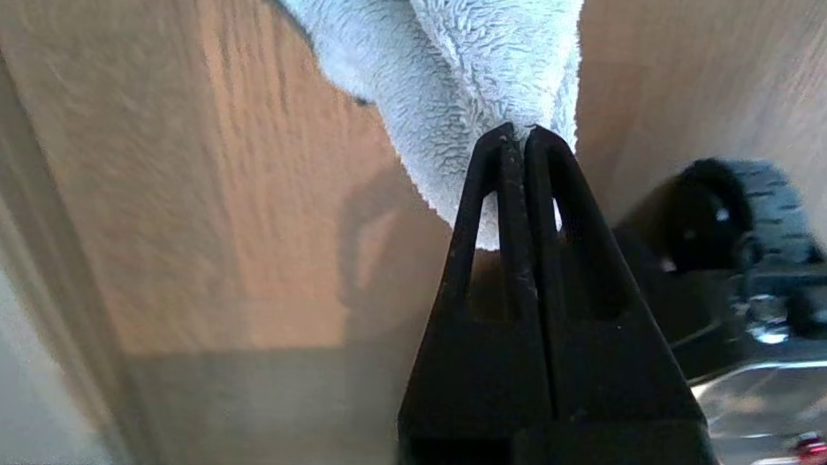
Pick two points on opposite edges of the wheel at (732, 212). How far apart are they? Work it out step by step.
Real size ≈ 12.4 cm
Edge pixels: (665, 217), (802, 208)
Size in the image = √((802 - 665)² + (217 - 208)²) = 137 px
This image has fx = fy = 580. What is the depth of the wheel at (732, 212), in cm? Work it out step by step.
Depth = focal length × real size / size in the image = 580 × 12.4 / 137 = 52.5 cm
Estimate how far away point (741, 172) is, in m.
0.512
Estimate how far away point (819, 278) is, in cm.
41.9
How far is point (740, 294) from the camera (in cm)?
40.6
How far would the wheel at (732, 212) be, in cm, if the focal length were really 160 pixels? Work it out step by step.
Depth = focal length × real size / size in the image = 160 × 12.4 / 137 = 14.5 cm
